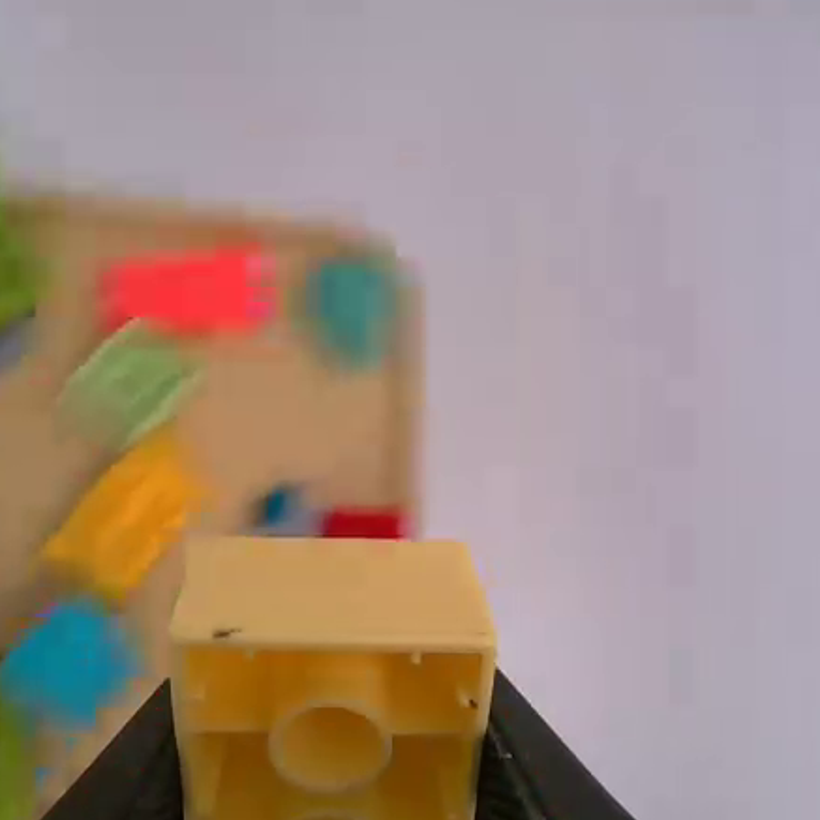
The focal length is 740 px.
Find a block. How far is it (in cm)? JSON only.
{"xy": [333, 661], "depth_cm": 7.1}
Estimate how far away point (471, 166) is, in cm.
32.9
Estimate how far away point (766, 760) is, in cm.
29.5
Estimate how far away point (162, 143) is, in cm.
30.9
